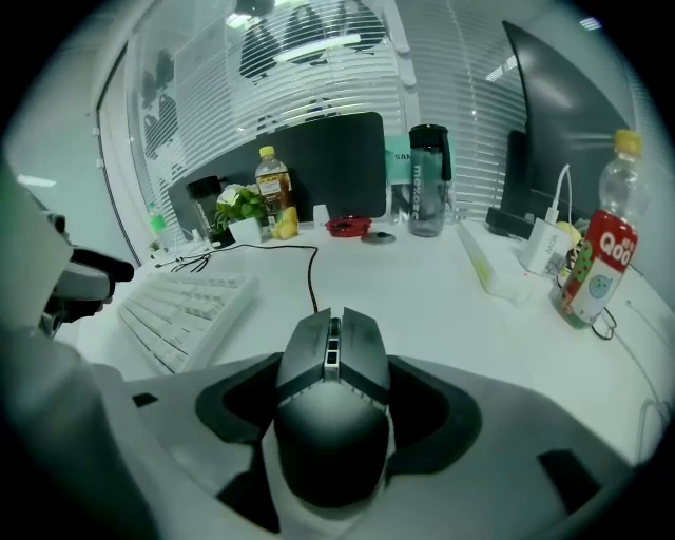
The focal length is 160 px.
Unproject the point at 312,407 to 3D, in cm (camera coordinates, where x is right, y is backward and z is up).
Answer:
(-1.3, -6.7, -6.8)

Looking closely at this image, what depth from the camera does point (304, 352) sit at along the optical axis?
0.303 ft

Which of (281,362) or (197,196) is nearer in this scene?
(281,362)

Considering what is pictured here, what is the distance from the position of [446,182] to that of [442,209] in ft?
0.154

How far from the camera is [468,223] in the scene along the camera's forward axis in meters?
0.254

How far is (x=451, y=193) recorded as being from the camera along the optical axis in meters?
0.290

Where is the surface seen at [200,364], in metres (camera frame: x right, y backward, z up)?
(-0.112, -0.096, -0.073)

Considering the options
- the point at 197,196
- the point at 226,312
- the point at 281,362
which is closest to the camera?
the point at 281,362

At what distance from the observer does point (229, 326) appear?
0.439 ft

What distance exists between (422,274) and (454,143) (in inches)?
13.04

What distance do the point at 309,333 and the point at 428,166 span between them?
0.294 meters

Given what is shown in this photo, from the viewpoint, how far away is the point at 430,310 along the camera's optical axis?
0.467 ft

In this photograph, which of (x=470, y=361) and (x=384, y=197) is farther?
(x=384, y=197)

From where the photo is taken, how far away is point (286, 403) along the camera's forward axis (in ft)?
0.225

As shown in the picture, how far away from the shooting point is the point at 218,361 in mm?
118

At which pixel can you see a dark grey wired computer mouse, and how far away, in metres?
(332, 401), 0.070 metres

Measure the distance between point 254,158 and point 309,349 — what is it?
17.85 inches

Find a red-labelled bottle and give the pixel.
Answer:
(596, 269)

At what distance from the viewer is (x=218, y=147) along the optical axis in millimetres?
362
